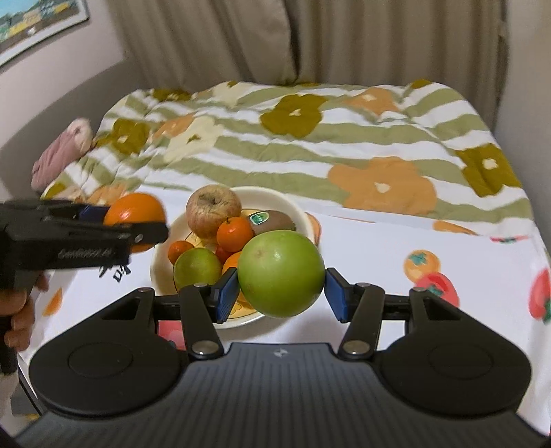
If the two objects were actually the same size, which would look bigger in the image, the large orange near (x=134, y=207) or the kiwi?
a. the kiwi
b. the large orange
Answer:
b
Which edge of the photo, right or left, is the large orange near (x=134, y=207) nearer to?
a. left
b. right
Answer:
a
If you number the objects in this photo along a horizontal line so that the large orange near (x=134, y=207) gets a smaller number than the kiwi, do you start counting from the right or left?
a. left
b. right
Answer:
a
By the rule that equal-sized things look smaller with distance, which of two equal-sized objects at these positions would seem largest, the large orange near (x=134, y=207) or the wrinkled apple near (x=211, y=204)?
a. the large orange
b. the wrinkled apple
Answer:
a
